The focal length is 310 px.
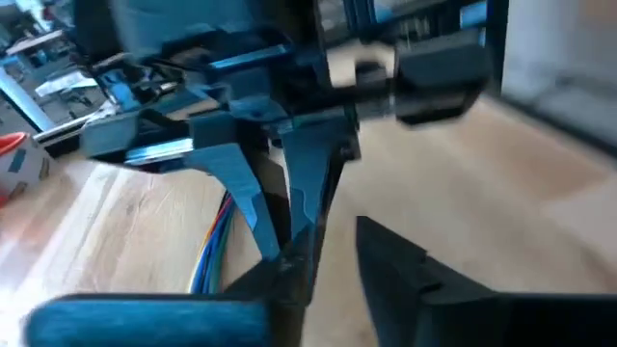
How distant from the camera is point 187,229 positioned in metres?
0.238

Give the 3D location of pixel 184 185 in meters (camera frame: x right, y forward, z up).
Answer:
(-0.118, 0.291, -0.009)

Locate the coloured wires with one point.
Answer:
(214,242)

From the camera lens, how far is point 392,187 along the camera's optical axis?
0.208 m

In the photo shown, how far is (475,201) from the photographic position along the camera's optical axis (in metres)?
0.179

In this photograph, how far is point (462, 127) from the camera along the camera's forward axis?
0.237 meters

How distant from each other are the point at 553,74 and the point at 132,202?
6.935ft

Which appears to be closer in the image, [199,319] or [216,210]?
[199,319]

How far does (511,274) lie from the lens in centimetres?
14.2

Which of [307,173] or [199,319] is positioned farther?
[307,173]

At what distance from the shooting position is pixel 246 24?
0.086 m

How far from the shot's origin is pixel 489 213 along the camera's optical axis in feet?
0.560

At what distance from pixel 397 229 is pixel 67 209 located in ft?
1.101

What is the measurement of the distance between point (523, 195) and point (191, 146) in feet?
0.580

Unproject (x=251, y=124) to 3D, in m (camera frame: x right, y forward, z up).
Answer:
(-0.026, 0.139, 0.023)

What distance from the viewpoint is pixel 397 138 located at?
0.250 meters

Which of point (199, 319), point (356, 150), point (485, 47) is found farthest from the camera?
point (356, 150)

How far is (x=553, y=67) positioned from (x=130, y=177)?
222.0cm
